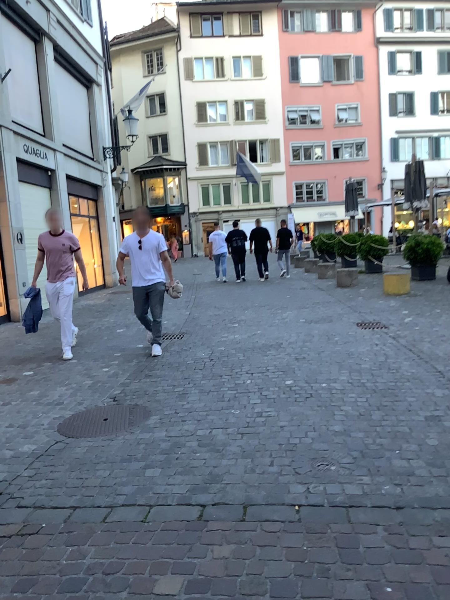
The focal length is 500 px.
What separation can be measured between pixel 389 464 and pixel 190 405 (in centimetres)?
174

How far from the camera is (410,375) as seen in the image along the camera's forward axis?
4.35 meters

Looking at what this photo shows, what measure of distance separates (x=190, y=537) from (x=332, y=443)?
3.95ft

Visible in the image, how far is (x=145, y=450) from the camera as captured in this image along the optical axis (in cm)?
319

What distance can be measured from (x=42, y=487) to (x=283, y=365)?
8.76 feet

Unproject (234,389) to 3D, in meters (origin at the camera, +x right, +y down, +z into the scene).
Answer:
(0.09, 0.83, 4.33)

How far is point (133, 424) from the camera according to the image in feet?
12.1

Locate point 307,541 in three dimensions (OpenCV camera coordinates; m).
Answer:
(0.35, 1.04, 2.09)

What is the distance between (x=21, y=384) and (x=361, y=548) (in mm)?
3834

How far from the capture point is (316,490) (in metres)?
2.51

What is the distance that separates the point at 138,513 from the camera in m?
2.44

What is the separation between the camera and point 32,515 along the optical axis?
2.53 m

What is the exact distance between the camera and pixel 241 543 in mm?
2105

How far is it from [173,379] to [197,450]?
5.58 ft

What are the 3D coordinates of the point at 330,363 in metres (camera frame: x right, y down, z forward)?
(1.04, 0.68, 4.86)

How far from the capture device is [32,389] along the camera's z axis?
4727 millimetres

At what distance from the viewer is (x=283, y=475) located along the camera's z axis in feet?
8.81
